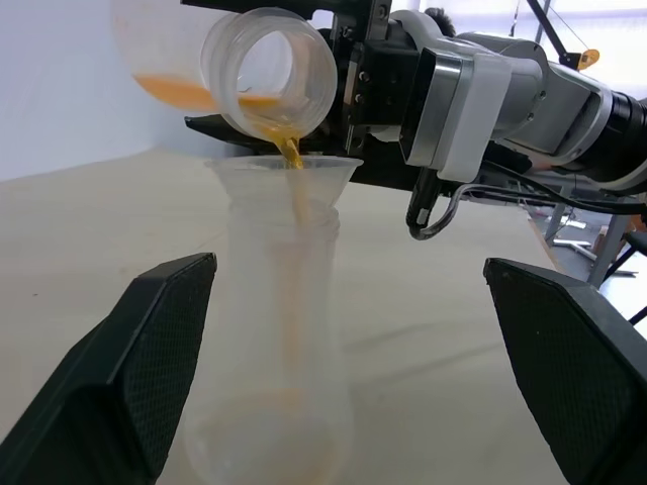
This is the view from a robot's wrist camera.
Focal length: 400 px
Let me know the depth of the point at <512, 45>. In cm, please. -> 21.3
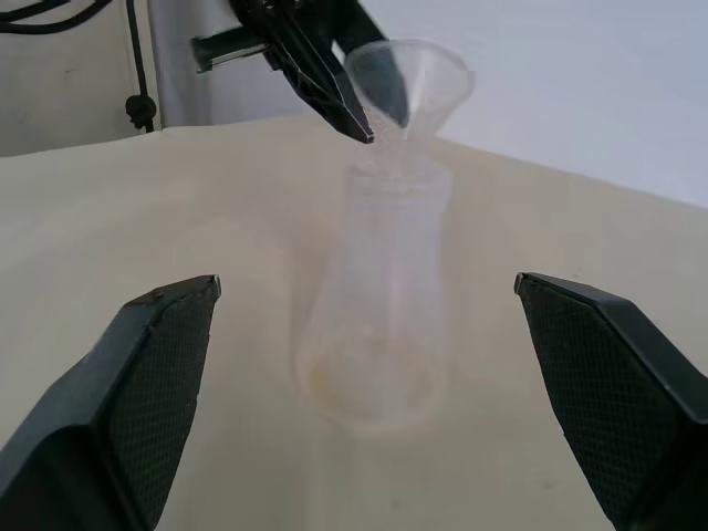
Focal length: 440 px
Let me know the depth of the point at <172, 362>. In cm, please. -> 7.4
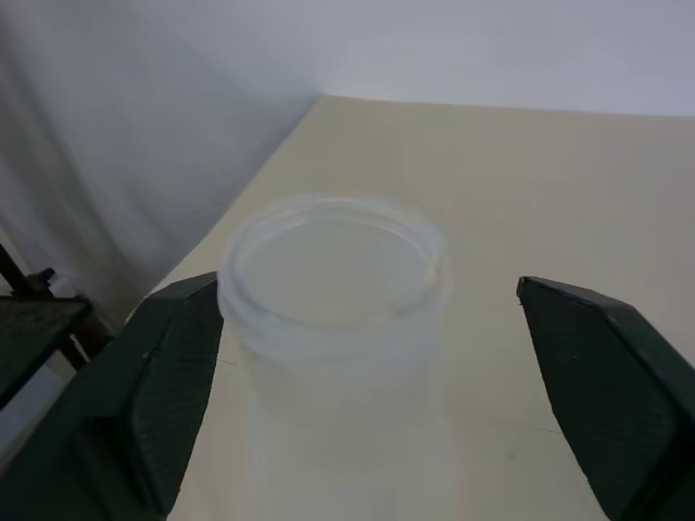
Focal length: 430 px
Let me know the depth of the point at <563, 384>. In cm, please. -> 8.2
